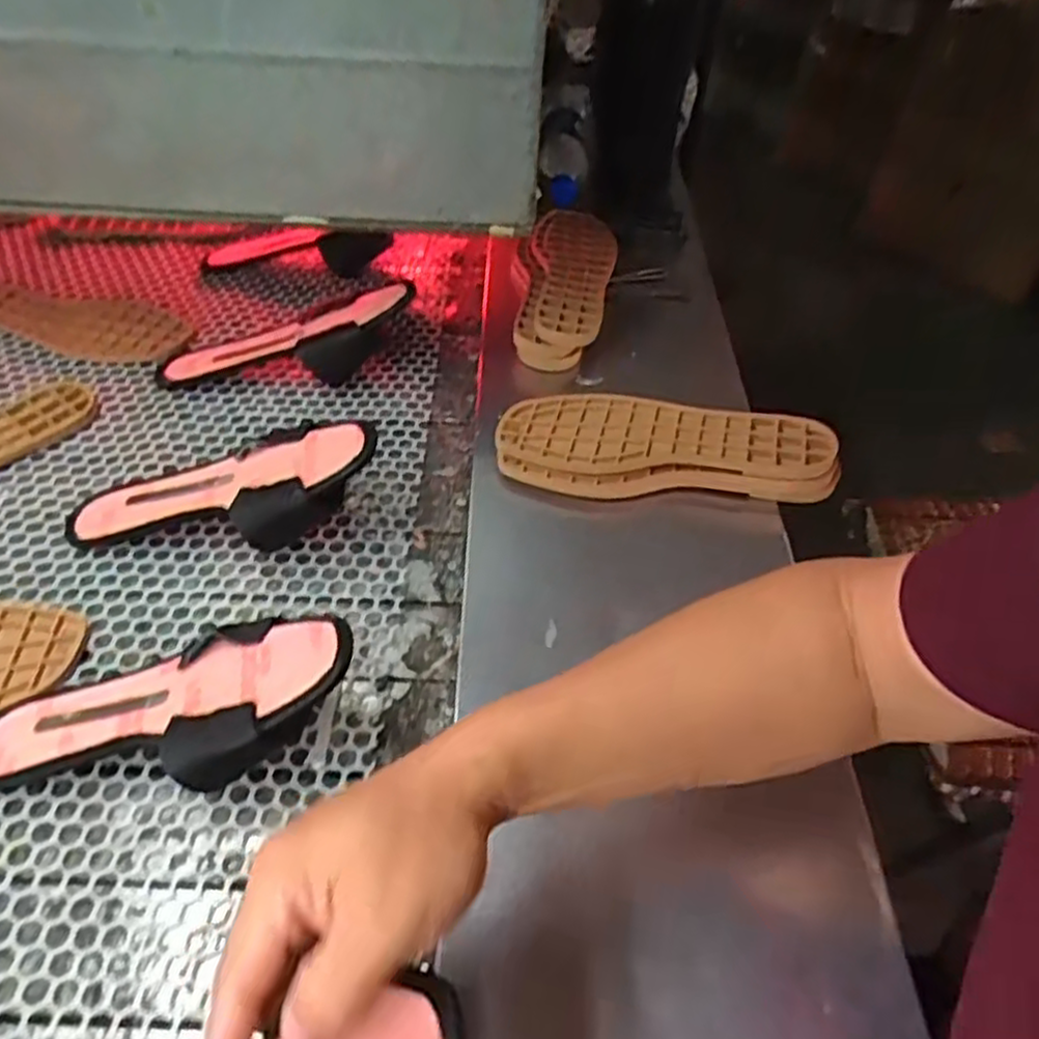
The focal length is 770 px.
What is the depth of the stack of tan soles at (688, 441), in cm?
60.7
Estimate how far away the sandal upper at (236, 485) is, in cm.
59.6
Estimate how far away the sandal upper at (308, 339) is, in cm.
72.8
